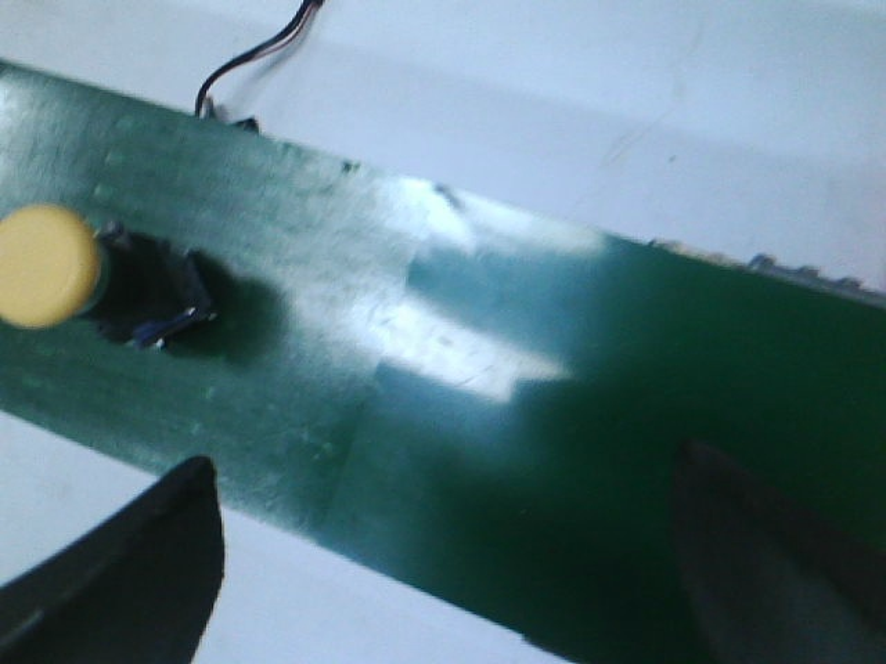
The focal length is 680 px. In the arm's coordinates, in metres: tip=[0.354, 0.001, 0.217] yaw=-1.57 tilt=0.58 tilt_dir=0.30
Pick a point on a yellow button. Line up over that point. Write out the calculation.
Yellow button: at (50, 256)
Where the gripper would land: (520, 472)
Gap right in the image ≈ -0.122 m
Gap up in the image ≈ 0.067 m
Image right, in the arm's axes = (cos(yaw), sin(yaw)) = (cos(-1.57), sin(-1.57)) = (0.001, -1.000)
Image up, in the arm's axes = (-sin(yaw), cos(yaw)) = (1.000, 0.001)
Move = gap right × image right + gap up × image up = -0.122 × (0.001, -1.000) + 0.067 × (1.000, 0.001) = (0.067, 0.122) m
Goal = tip + move = (0.354, 0.001) + (0.067, 0.122) = (0.421, 0.123) m
Length of the move = √(0.067² + 0.122²) = 0.139 m
Lined up to begin with (within 0.02 m)? 0.139 ≥ 0.02, so no
